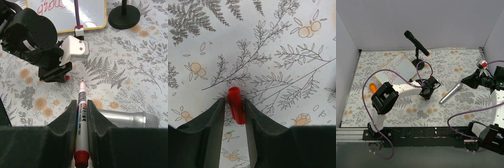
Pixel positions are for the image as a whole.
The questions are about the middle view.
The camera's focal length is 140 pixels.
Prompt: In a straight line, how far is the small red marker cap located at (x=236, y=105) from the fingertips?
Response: 0.008 meters.

